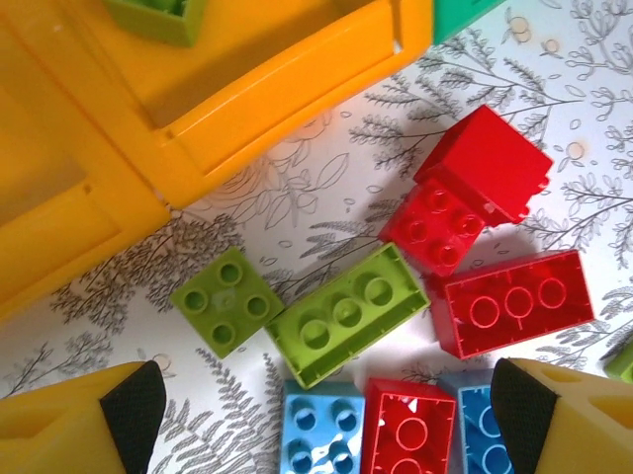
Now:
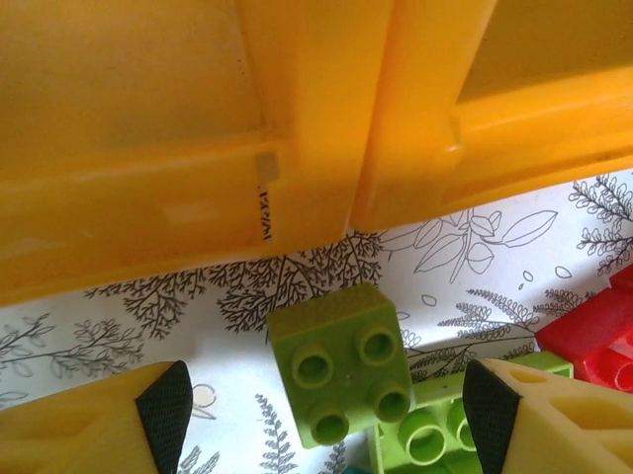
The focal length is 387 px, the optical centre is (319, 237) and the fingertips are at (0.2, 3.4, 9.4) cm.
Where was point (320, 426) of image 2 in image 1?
[218, 335]
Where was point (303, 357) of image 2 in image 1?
[185, 295]
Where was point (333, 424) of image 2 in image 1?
[227, 332]
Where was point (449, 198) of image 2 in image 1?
[208, 171]
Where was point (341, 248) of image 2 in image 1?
[210, 233]
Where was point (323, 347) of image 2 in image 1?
[198, 285]
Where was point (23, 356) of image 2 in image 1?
[40, 375]
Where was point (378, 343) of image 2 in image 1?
[232, 273]
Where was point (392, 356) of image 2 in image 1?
[241, 277]
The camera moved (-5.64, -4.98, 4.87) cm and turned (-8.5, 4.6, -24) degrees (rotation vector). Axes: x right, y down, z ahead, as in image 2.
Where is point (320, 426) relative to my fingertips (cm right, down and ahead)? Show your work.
Same point in image 1: (218, 335)
Lens distortion: small
Corrected for the turn = (218, 335) rotated by (8.5, -4.6, 24) degrees = (167, 223)
Parallax in y = 223 − 426 = -203 px
Pixels from centre = 223 − 237 = -14 px
Depth = (focal length × move down − pixels from centre × move ahead) / parallax = (387 × (-4.98) − (-14) × 4.87) / (-203) = (-1927.26 − (-68.18)) / (-203) = -1859.08 / (-203) = 9.2 cm
Right of the camera = (x − centre x) × depth / focal length = (320 − 319) × 9.2 / 387 = 0.0 cm
Down from the camera = (y − centre y) × depth / focal length = (426 − 237) × 9.2 / 387 = 4.5 cm
Offset = (right, down, depth) − fingertips = (0.0, 4.5, 9.2) − (0.2, 3.4, 9.4) = (-0.2, 1.1, -0.2) cm
Between the fingers? yes
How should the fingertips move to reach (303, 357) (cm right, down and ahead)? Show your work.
Same point in image 1: (185, 295)
Lens distortion: small
Corrected for the turn = (185, 295) rotated by (8.5, -4.6, 24) degrees = (149, 172)
Parallax in y = 172 − 357 = -185 px
Pixels from centre = 172 − 237 = -65 px
Depth = (focal length × move down − pixels from centre × move ahead) / parallax = (387 × (-4.98) − (-65) × 4.87) / (-185) = (-1927.26 − (-316.55)) / (-185) = -1610.71 / (-185) = 8.7 cm
Right of the camera = (x − centre x) × depth / focal length = (303 − 319) × 8.7 / 387 = -0.4 cm
Down from the camera = (y − centre y) × depth / focal length = (357 − 237) × 8.7 / 387 = 2.7 cm
Offset = (right, down, depth) − fingertips = (-0.4, 2.7, 8.7) − (0.2, 3.4, 9.4) = (-0.6, -0.7, -0.7) cm
Between the fingers? yes
